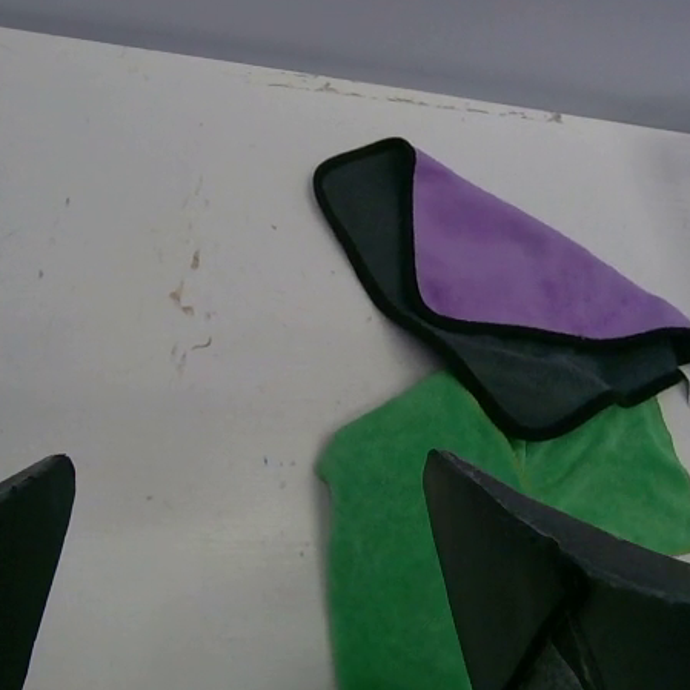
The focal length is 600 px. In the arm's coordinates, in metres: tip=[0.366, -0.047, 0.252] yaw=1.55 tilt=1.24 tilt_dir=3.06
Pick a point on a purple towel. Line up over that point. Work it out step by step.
Purple towel: at (520, 281)
Going straight down, the gripper lands at: (192, 550)
Gap right in the picture ≈ 0.243 m
Gap up in the picture ≈ 0.206 m
Picture right, in the arm's axes = (cos(yaw), sin(yaw)) = (cos(1.55), sin(1.55)) = (0.021, 1.000)
Picture up, in the arm's axes = (-sin(yaw), cos(yaw)) = (-1.000, 0.021)
Move = gap right × picture right + gap up × picture up = 0.243 × (0.021, 1.000) + 0.206 × (-1.000, 0.021) = (-0.201, 0.247) m
New position = tip + move = (0.366, -0.047) + (-0.201, 0.247) = (0.165, 0.200) m
Length of the move = √((-0.201)² + 0.247²) = 0.318 m
Lined up before moving (within 0.02 m)? 0.318 ≥ 0.02, so no
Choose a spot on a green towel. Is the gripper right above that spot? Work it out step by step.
Green towel: at (397, 604)
Going straight down, the gripper lands at: (192, 550)
Gap right in the picture ≈ 0.130 m
Gap up in the picture ≈ -0.030 m
Picture right, in the arm's axes = (cos(yaw), sin(yaw)) = (cos(1.55), sin(1.55)) = (0.021, 1.000)
Picture up, in the arm's axes = (-sin(yaw), cos(yaw)) = (-1.000, 0.021)
Move = gap right × picture right + gap up × picture up = 0.130 × (0.021, 1.000) + (-0.030) × (-1.000, 0.021) = (0.033, 0.129) m
New position = tip + move = (0.366, -0.047) + (0.033, 0.129) = (0.399, 0.082) m
Length of the move = √(0.033² + 0.129²) = 0.133 m
Lined up (within 0.02 m)? 0.133 ≥ 0.02, so no
